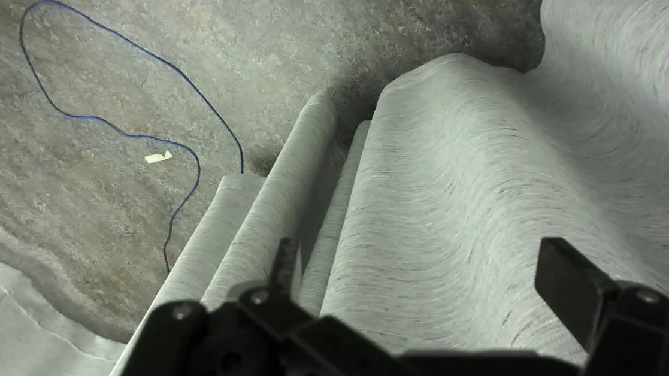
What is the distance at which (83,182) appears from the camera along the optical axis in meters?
1.818

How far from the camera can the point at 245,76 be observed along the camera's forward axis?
4.645ft

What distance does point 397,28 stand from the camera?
1.227 meters

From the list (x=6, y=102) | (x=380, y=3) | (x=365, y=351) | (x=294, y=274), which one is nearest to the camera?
(x=365, y=351)

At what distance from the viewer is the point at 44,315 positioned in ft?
7.296

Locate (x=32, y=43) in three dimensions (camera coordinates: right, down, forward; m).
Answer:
(-1.068, -0.510, 1.562)

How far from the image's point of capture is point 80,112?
5.429ft

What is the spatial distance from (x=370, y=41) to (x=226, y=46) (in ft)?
1.497

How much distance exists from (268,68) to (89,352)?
1835mm

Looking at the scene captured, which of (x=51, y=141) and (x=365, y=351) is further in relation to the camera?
(x=51, y=141)

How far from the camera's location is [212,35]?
54.28 inches

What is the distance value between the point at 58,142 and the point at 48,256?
680mm

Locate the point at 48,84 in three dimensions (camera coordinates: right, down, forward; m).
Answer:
(-1.054, -0.381, 1.629)

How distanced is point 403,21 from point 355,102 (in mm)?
272

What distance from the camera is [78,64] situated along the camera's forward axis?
1.560 meters

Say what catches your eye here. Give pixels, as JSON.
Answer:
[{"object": "blue cable", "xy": [173, 66]}]

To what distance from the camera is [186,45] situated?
4.651 feet

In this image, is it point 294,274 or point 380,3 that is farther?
point 380,3
